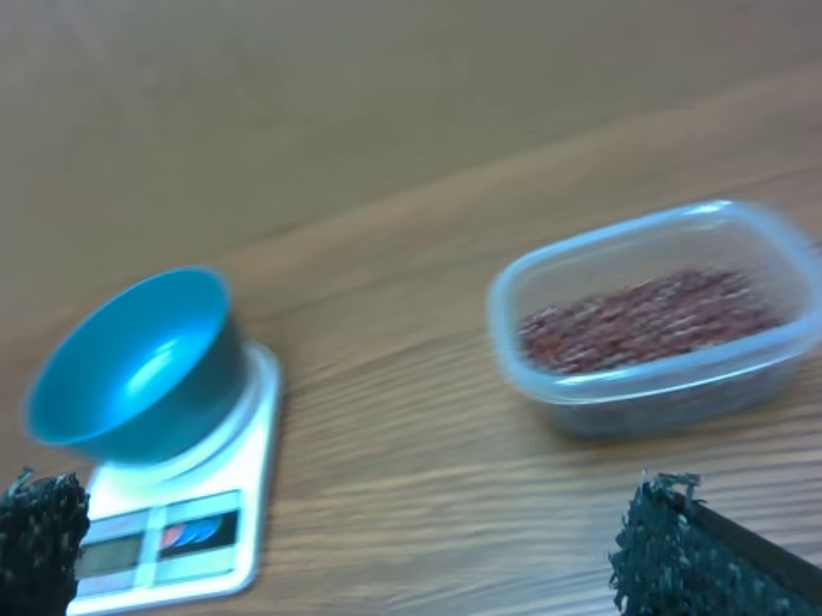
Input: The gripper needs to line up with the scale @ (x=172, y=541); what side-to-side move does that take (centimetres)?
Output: left 12.6 centimetres
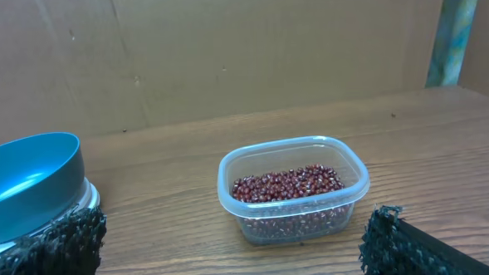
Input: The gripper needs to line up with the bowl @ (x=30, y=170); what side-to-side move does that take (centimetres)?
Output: left 31.1 centimetres
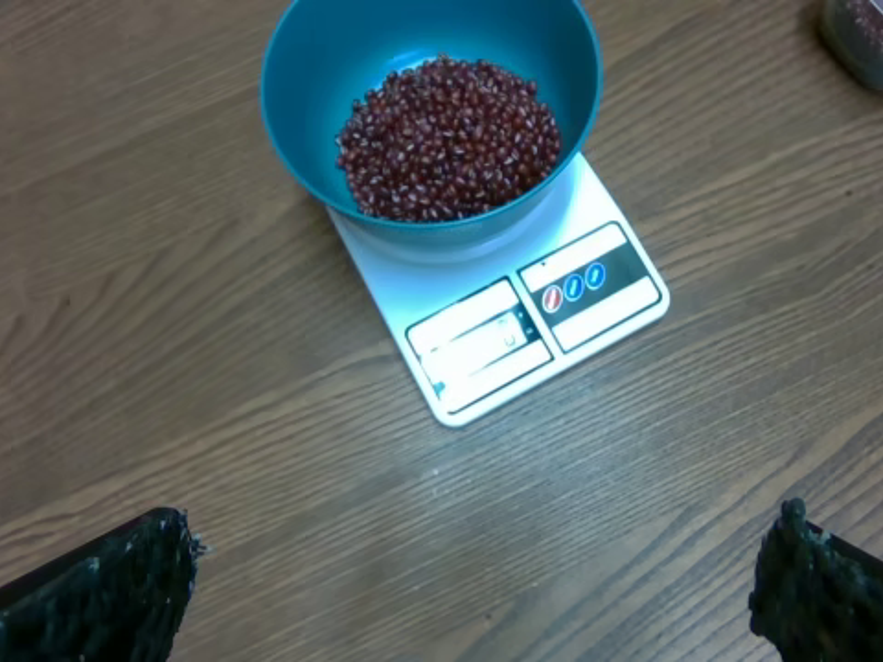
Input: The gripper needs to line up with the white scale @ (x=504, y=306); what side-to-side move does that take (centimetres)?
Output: right 1.2 centimetres
